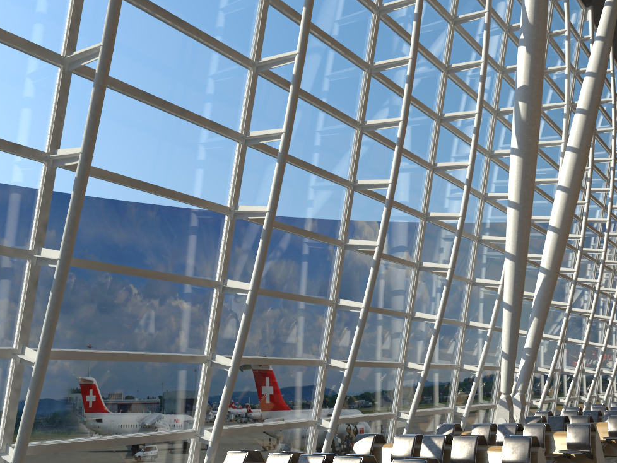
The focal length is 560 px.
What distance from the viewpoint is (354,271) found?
10.8 metres

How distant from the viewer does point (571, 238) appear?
18074mm

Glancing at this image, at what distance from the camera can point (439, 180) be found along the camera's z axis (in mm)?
12995

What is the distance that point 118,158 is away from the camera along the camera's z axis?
23.4 ft

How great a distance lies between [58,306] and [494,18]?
13.0 metres

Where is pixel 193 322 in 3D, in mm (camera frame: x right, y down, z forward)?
(-1661, 1312, 7990)

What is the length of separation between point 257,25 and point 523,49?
6404 millimetres

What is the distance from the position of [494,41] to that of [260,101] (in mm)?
8552

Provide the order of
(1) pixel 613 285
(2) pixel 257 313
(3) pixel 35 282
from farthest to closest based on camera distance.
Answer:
(1) pixel 613 285 → (2) pixel 257 313 → (3) pixel 35 282

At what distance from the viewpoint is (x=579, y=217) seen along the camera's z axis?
20.4m

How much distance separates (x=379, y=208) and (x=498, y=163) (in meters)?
5.56

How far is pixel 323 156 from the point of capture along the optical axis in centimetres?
1000

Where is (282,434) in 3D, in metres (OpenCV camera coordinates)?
(-0.45, 3.54, 9.38)

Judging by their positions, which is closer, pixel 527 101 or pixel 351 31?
pixel 351 31

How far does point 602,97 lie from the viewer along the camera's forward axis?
858 inches

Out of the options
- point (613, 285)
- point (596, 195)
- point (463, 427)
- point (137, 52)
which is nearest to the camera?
point (137, 52)

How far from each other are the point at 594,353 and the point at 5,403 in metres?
23.4

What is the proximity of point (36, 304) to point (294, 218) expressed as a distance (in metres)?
4.39

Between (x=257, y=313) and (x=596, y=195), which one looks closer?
(x=257, y=313)

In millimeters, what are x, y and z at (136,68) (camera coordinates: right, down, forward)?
(-2173, -2045, 7317)

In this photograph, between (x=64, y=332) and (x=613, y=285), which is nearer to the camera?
(x=64, y=332)

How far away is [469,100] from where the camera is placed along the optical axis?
13888 mm

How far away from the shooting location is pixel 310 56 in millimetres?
9697
